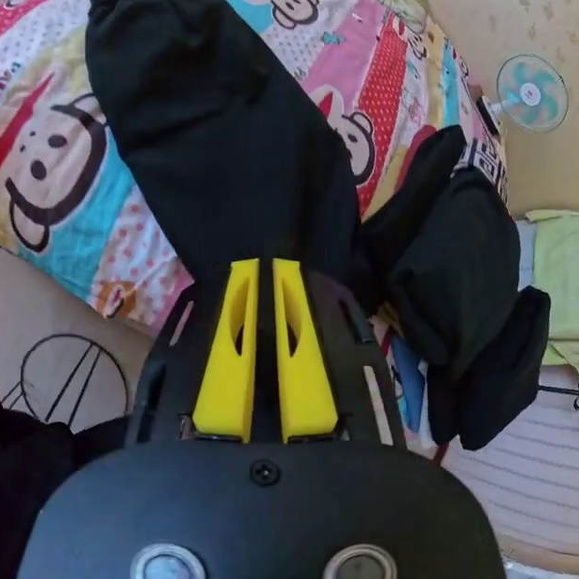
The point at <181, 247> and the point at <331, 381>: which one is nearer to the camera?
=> point at <331, 381>
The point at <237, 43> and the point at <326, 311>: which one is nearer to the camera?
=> point at <326, 311>
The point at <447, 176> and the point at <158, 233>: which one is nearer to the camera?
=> point at <158, 233>
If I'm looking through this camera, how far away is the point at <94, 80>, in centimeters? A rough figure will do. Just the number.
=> 16
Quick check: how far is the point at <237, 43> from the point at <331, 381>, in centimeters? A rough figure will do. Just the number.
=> 36
